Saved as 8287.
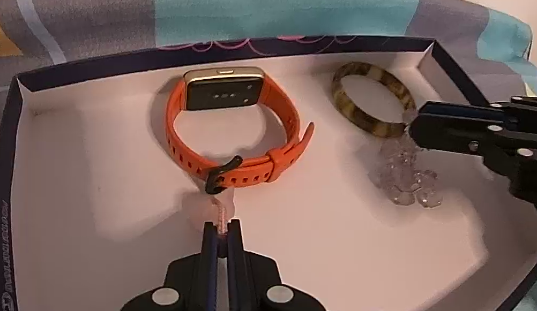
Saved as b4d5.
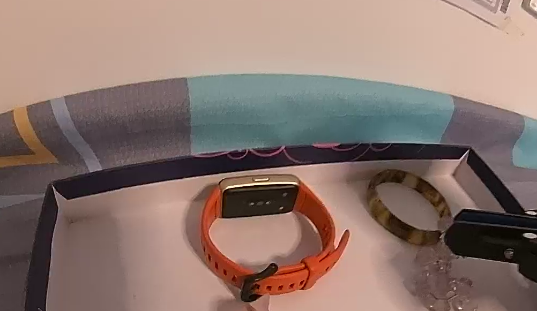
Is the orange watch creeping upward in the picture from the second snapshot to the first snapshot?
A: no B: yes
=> B
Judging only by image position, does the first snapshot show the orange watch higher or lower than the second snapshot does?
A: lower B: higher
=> B
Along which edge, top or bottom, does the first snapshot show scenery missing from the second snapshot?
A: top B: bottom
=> B
